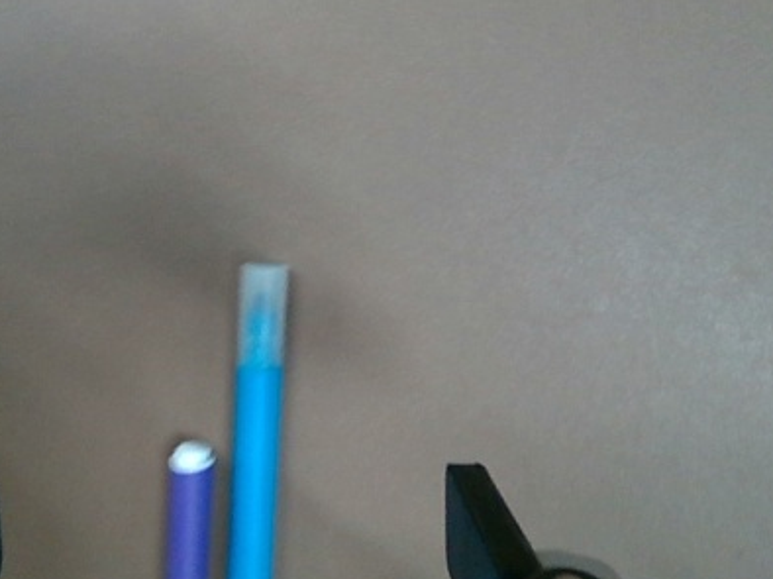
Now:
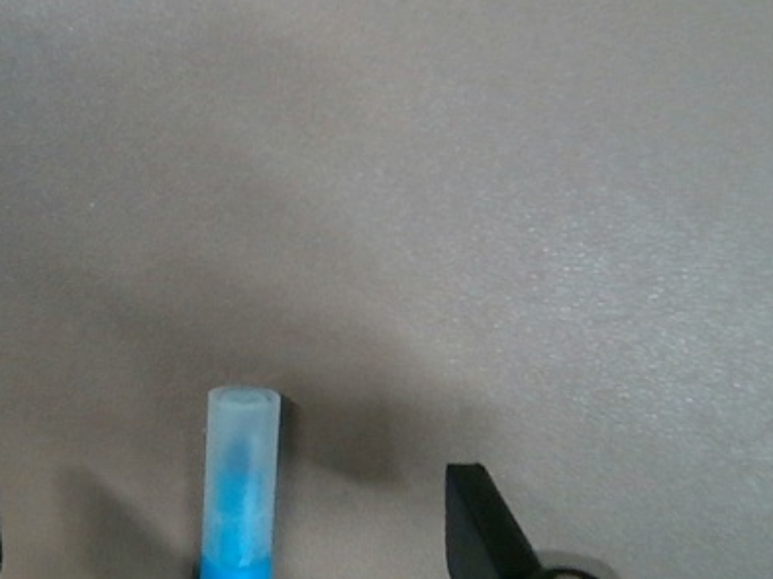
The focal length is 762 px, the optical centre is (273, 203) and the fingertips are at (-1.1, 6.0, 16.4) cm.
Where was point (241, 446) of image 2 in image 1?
[262, 295]
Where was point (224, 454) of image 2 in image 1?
[252, 300]
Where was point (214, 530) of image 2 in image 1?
[245, 347]
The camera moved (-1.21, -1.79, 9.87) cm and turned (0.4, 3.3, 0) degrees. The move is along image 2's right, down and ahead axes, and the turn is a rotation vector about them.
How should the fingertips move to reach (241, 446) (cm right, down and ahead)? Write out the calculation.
Match in image 1: (262, 295)
Lens distortion: small
Without the rotation = (262, 295) rotated by (-0.4, -3.3, 0) degrees = (218, 301)
Parallax in y = 301 - 446 = -145 px
Pixels from centre = 301 - 203 = 98 px
Depth = (focal length * move down - pixels from centre * move ahead) / parallax = (762 * (-1.79) - 98 * 9.87) / (-145) = (-1363.98 - 967.26) / (-145) = -2331.24 / (-145) = 16.1 cm
Right of the camera = (x - centre x) * depth / focal length = (241 - 273) * 16.1 / 762 = -0.7 cm
Down from the camera = (y - centre y) * depth / focal length = (446 - 203) * 16.1 / 762 = 5.1 cm
From the fingertips = (right, down, depth) - fingertips = (-0.7, 5.1, 16.1) - (-1.1, 6.0, 16.4) = (0.4, -0.9, -0.3) cm
Between the fingers? yes
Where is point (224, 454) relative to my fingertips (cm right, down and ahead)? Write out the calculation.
Match in image 1: (252, 300)
Lens distortion: small
Without the rotation = (252, 300) rotated by (-0.4, -3.3, 0) degrees = (208, 306)
Parallax in y = 306 - 454 = -148 px
Pixels from centre = 306 - 203 = 103 px
Depth = (focal length * move down - pixels from centre * move ahead) / parallax = (762 * (-1.79) - 103 * 9.87) / (-148) = (-1363.98 - 1016.61) / (-148) = -2380.59 / (-148) = 16.1 cm
Right of the camera = (x - centre x) * depth / focal length = (224 - 273) * 16.1 / 762 = -1.0 cm
Down from the camera = (y - centre y) * depth / focal length = (454 - 203) * 16.1 / 762 = 5.3 cm
From the fingertips = (right, down, depth) - fingertips = (-1.0, 5.3, 16.1) - (-1.1, 6.0, 16.4) = (0.1, -0.7, -0.3) cm
Between the fingers? yes
